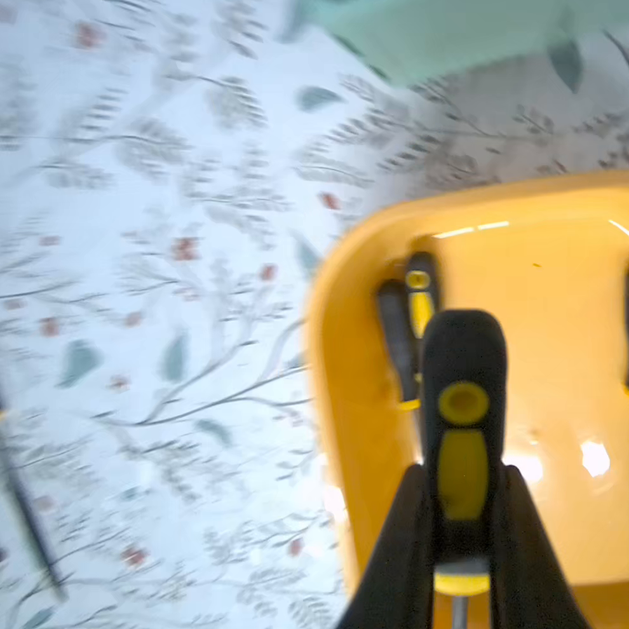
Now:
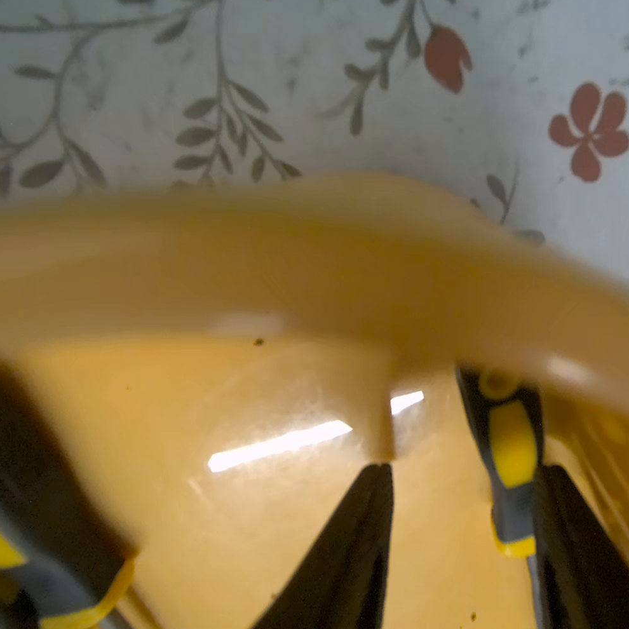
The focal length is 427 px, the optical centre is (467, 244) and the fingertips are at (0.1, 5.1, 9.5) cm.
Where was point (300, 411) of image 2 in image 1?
[545, 305]
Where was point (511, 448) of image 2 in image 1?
out of view
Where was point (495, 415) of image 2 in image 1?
out of view
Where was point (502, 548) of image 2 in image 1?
out of view
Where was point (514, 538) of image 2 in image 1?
out of view
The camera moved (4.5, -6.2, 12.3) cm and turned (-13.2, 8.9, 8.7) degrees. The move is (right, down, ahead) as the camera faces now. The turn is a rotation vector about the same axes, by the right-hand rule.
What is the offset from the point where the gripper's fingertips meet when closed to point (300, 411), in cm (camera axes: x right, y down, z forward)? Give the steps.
Match in image 1: (545, 305)
Lens distortion: small
Corrected for the turn = (545, 305) rotated by (13.2, -8.9, -8.7) degrees = (478, 199)
Shift in y = 199 - 411 = -212 px
Pixels from centre = 199 - 244 = -45 px
Depth = (focal length * move down - pixels from centre * move ahead) / shift = (427 * (-6.2) - (-45) * 12.3) / (-212) = (-2647.4 - (-553.5)) / (-212) = -2093.9 / (-212) = 9.9 cm
Right of the camera: about -3.9 cm
Down from the camera: about 3.6 cm
From the fingertips = (right, down, depth) - fingertips = (-3.9, 3.6, 9.9) - (0.1, 5.1, 9.5) = (-4.0, -1.5, 0.4) cm
Between the fingers? maybe
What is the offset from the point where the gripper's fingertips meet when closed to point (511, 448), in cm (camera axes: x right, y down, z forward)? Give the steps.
Match in image 1: out of view, so can't triangulate
Depth: about 8.7 cm
Right of the camera: about 0.9 cm
Down from the camera: about 3.9 cm
From the fingertips = (right, down, depth) - fingertips = (0.9, 3.9, 8.7) - (0.1, 5.1, 9.5) = (0.8, -1.2, -0.8) cm
Between the fingers? maybe
